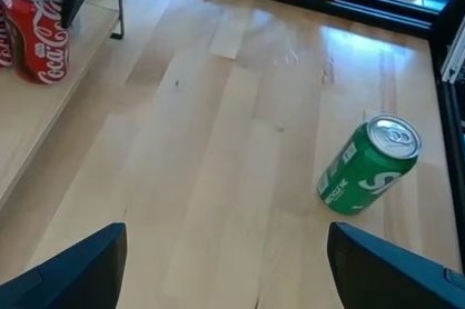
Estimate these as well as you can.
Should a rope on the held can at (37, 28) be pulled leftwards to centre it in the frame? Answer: no
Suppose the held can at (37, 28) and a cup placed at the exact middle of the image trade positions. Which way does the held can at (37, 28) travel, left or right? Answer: right
